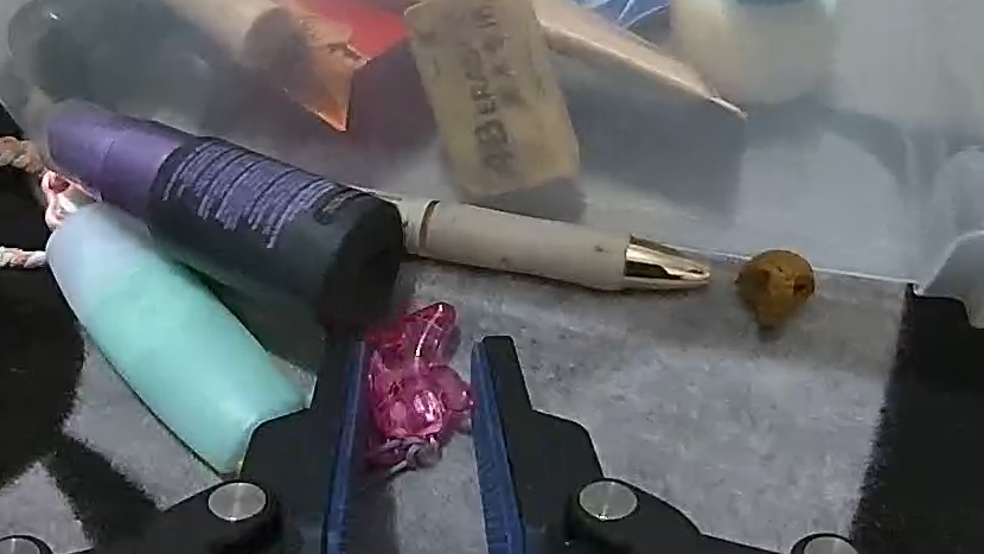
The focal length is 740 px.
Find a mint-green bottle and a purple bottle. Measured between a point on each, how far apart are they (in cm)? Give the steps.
Mint-green bottle: at (164, 332), depth ~ 13.0 cm
Purple bottle: at (235, 190), depth ~ 12.5 cm
Difference across the image ~ 3.1 cm
Depth difference = 13.0 - 12.5 = 0.5 cm
Total distance = sqrt(difference across the image**2 + depth difference**2) = sqrt(3.1**2 + 0.5**2) = 3.1 cm
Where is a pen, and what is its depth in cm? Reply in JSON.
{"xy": [543, 252], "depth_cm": 13.3}
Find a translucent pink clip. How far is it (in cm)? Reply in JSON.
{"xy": [419, 386], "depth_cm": 12.3}
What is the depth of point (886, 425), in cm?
10.2
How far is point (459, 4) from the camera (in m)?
0.10
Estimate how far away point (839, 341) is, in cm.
11.4
